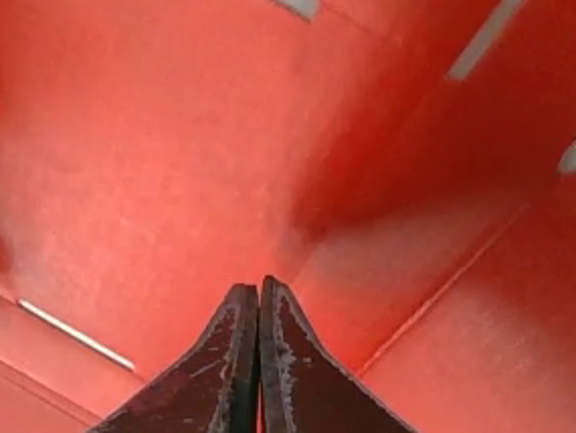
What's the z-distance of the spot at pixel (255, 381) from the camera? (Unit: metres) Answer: About 0.105 metres.
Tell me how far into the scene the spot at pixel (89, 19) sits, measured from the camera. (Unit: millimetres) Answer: About 141 millimetres.
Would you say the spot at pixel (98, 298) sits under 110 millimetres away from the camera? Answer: No.
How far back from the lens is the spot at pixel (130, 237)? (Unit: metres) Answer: About 0.172 metres.
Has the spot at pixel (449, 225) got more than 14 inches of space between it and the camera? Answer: No.
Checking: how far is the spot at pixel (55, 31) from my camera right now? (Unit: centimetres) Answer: About 14.5 centimetres.
